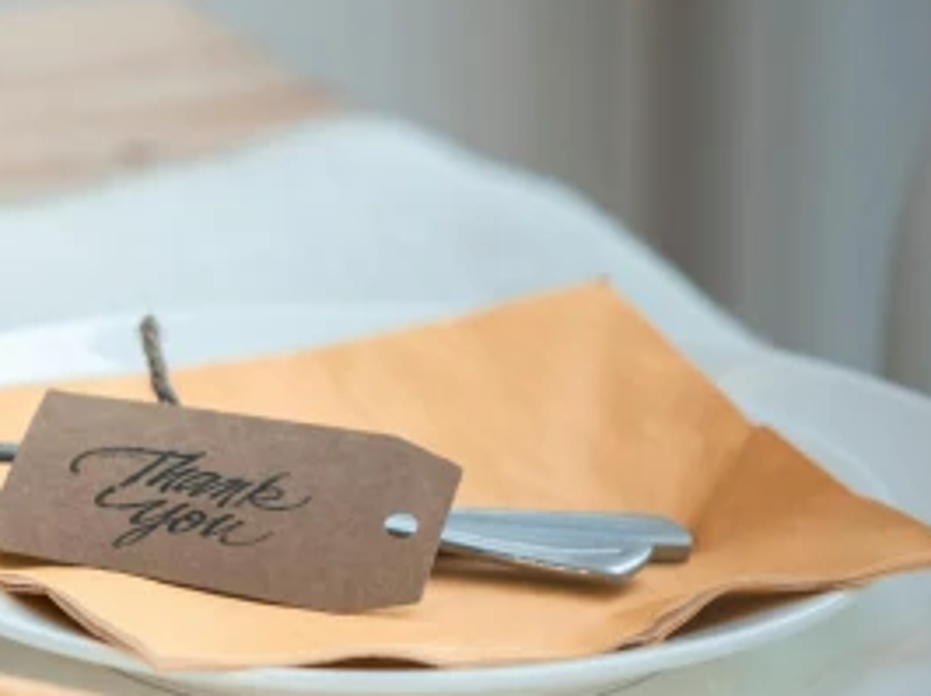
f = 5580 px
the kraft paper tag @ (225, 501) length estimate = 3.1 in
the orange napkin @ (509, 449) camera distance = 42.3 in
depth at the kraft paper tag @ (225, 501) = 39.5 in
Euclidean the kraft paper tag @ (225, 501)–the orange napkin @ (509, 449) = 3.6 in
